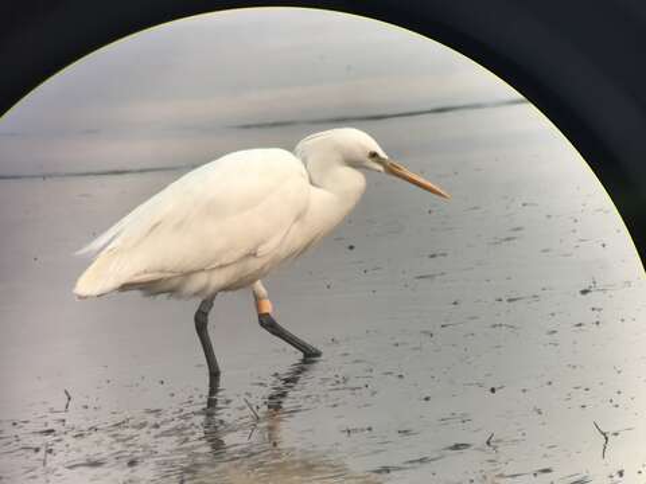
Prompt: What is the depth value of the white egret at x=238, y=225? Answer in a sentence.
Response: In this image, the depth of the white egret at x=238, y=225 is roughly 75.6 in.

